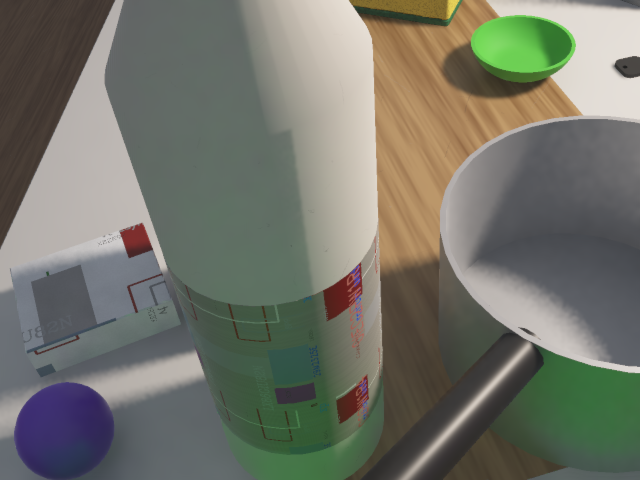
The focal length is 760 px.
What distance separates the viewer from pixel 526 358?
0.322m

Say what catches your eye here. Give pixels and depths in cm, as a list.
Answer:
- ball [64, 431]: 37.3 cm

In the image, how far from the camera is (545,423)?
36.5 centimetres

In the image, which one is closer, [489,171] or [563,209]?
[489,171]

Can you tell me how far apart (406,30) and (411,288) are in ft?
0.960

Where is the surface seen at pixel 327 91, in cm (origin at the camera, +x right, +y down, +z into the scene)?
(0.2, -4.4, 22.3)

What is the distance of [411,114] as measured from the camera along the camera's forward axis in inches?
23.21

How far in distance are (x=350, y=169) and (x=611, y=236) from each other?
0.290 metres

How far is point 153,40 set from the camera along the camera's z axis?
8.47 inches

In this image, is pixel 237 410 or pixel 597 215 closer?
pixel 237 410

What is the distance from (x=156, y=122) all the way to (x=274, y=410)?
15.5 cm

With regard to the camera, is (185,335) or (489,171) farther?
(185,335)

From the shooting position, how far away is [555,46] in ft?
2.024

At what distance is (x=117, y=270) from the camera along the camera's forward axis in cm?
46.8

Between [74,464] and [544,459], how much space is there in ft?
0.781

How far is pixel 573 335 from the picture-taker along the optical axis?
1.428 ft

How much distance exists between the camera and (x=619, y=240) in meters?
0.479

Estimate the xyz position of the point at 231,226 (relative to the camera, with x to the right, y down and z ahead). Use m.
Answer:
(-0.029, -0.004, 0.245)
